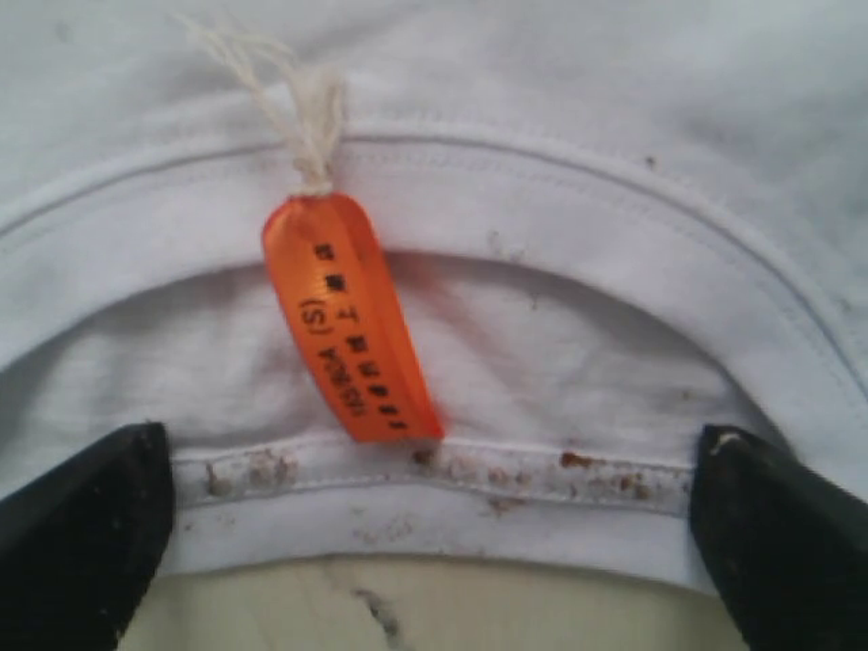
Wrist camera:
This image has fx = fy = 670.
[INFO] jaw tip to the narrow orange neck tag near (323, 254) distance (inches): 2.0
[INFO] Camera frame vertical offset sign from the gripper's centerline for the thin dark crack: down
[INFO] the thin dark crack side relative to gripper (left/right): left
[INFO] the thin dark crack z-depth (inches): 5.1
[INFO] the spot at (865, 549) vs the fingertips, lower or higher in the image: lower
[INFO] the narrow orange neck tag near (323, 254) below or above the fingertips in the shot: above
